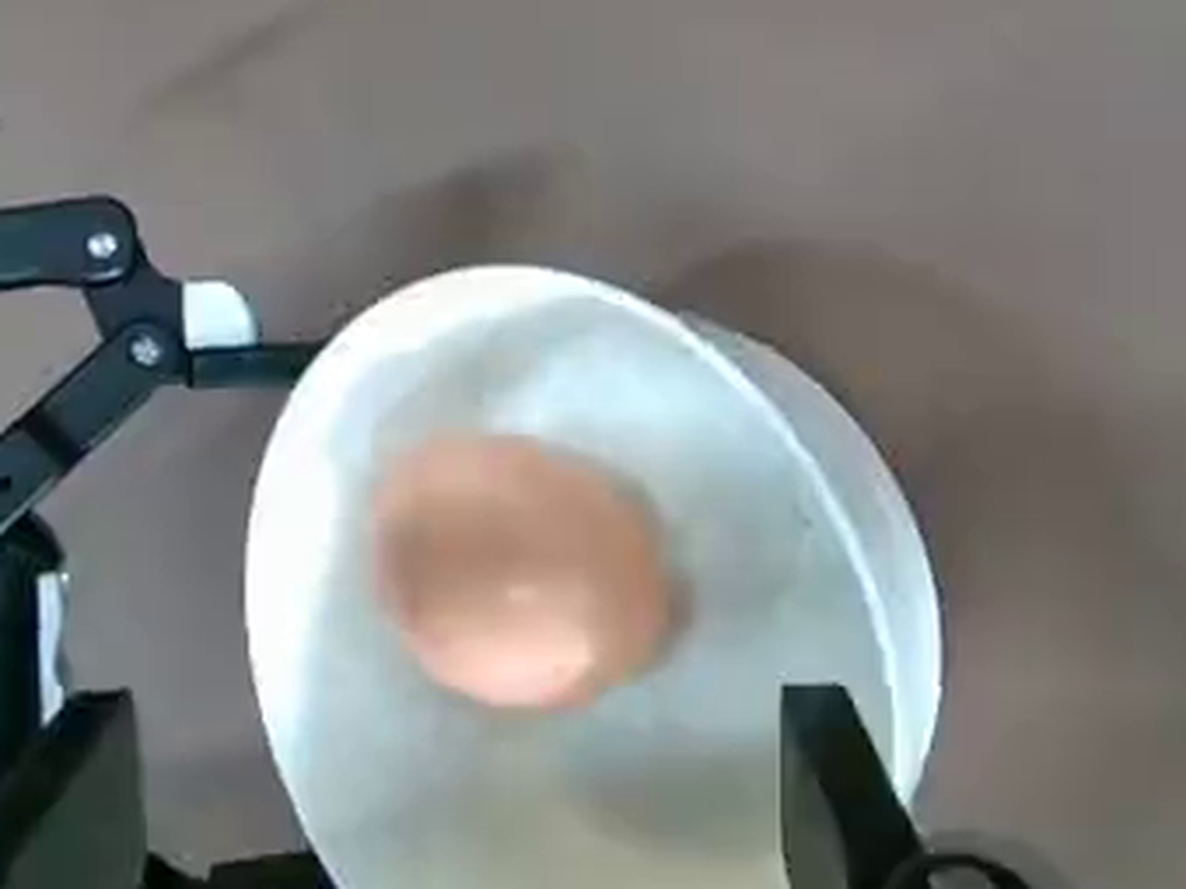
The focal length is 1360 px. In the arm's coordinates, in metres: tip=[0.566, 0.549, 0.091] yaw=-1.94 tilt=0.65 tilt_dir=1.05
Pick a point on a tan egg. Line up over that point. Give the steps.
Tan egg: at (519, 554)
Where the gripper would land: (778, 574)
Error right in the image ≈ -0.032 m
Error up in the image ≈ 0.004 m
Image right, in the arm's axes = (cos(yaw), sin(yaw)) = (cos(-1.94), sin(-1.94)) = (-0.361, -0.933)
Image up, in the arm's axes = (-sin(yaw), cos(yaw)) = (0.933, -0.361)
Move = error right · image right + error up · image up = -0.032 · (-0.361, -0.933) + 0.004 · (0.933, -0.361) = (0.015, 0.028) m
Target = tip + move = (0.566, 0.549) + (0.015, 0.028) = (0.581, 0.577) m
Distance to move = √(0.015² + 0.028²) = 0.032 m
Lined up to begin with (within 0.02 m)? 0.032 ≥ 0.02, so no
